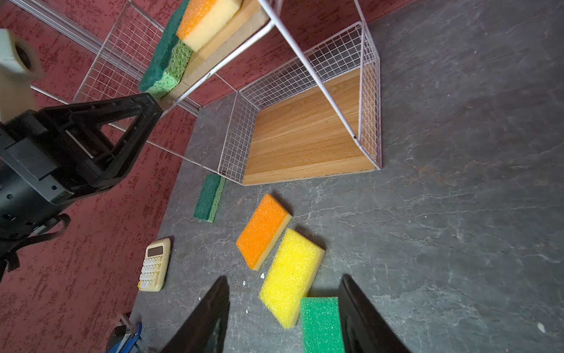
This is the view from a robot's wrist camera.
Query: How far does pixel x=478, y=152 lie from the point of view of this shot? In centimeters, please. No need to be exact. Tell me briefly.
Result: It's 24 cm away.
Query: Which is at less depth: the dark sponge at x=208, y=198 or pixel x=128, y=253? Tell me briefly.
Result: Should be the dark sponge at x=208, y=198.
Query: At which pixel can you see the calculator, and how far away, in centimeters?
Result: x=154, y=263, 61 cm
